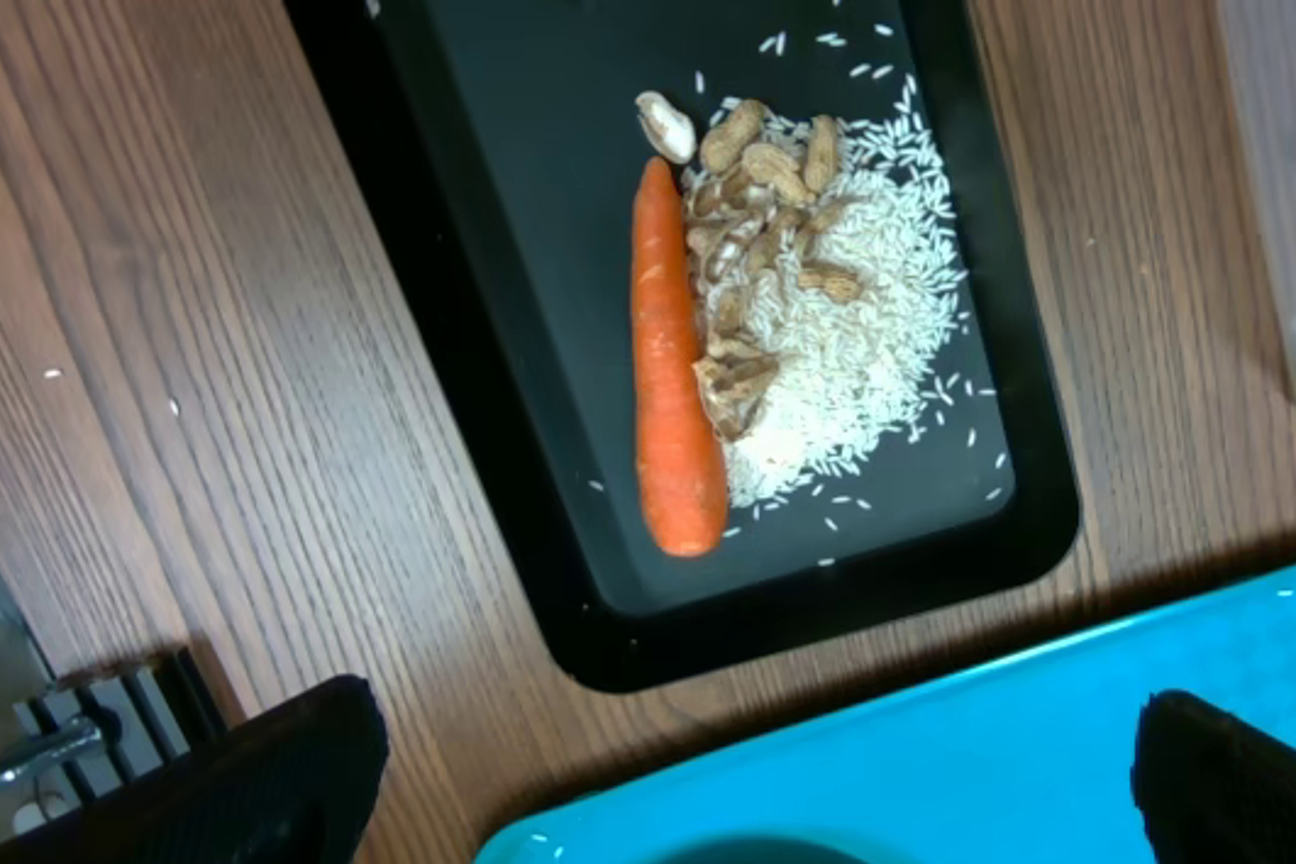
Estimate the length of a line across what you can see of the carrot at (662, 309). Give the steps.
True size ≈ 13.2 cm
Opposite edges: (647, 165), (690, 556)
Size in pixels = √((690 - 647)² + (556 - 165)²) = 393 px
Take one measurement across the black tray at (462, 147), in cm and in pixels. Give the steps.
True size ≈ 19.3 cm
Opposite edges: (431, 353), (1009, 201)
Size in pixels = √((1009 - 431)² + (353 - 201)²) = 598 px
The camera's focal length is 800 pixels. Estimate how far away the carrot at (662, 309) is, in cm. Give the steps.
Distance from the camera = focal length × true size / size in pixels = 800 × 13.2 / 393 = 26.9 cm
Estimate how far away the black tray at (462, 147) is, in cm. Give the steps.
Distance from the camera = focal length × true size / size in pixels = 800 × 19.3 / 598 = 25.8 cm
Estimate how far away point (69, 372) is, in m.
0.294
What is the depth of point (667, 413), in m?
0.266
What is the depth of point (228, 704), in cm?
32.6
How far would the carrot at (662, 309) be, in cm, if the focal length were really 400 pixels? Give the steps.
Distance from the camera = focal length × true size / size in pixels = 400 × 13.2 / 393 = 13.4 cm
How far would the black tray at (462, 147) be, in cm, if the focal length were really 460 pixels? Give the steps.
Distance from the camera = focal length × true size / size in pixels = 460 × 19.3 / 598 = 14.8 cm
